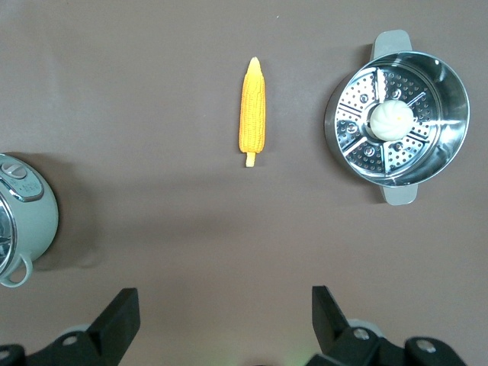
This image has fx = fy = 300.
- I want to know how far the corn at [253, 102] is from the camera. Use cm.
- About 55.3 cm from the camera.
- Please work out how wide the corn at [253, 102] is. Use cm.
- I'd say 4.6 cm.
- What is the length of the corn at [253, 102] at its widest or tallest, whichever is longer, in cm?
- 20.4 cm.
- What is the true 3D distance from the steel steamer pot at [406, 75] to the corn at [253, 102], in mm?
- The distance is about 309 mm.
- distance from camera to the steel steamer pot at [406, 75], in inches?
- The steel steamer pot at [406, 75] sits about 22.7 in away.
